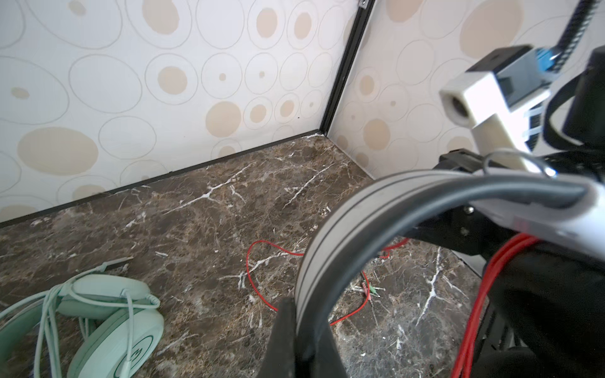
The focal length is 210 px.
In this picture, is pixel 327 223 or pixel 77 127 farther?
pixel 77 127

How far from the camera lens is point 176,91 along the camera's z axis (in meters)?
0.47

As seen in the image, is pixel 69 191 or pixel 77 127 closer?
pixel 77 127

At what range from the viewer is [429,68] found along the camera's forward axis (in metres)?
0.57

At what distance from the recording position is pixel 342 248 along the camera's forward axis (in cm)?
6.3

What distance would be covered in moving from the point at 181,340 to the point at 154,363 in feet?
0.13

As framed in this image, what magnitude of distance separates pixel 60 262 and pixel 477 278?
93.0cm

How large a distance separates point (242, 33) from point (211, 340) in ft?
1.92

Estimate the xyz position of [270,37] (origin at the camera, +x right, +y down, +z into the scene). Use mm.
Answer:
(-73, -353, 527)

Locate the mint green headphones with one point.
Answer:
[98, 320]

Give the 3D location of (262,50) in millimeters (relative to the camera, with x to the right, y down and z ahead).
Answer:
(-96, -326, 535)

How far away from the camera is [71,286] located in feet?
0.95

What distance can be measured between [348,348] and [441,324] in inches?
9.19

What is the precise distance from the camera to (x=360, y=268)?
61 millimetres

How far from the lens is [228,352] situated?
1.162 feet

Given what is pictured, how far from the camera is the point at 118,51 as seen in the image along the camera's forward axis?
0.38 metres

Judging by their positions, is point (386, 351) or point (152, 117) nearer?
point (386, 351)

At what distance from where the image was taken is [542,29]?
1.342ft
